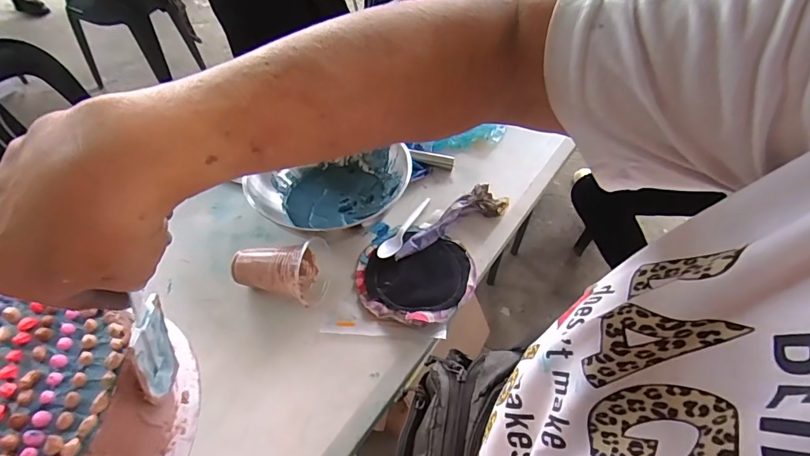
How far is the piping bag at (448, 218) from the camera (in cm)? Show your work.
Opposite edges: (395, 253), (509, 203)
Real size across the view ≈ 18.8 cm
Size in the image = √((509 - 395)² + (253 - 203)²) = 124 px
Focal length ≈ 440 px
Distance from the camera = focal length × real size / size in the image = 440 × 18.8 / 124 = 66.7 cm
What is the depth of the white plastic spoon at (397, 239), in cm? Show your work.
Opposite edges: (430, 201), (376, 255)
Real size across the view ≈ 11.6 cm
Size in the image = √((430 - 376)² + (255 - 201)²) = 76 px
Distance from the camera = focal length × real size / size in the image = 440 × 11.6 / 76 = 67.2 cm
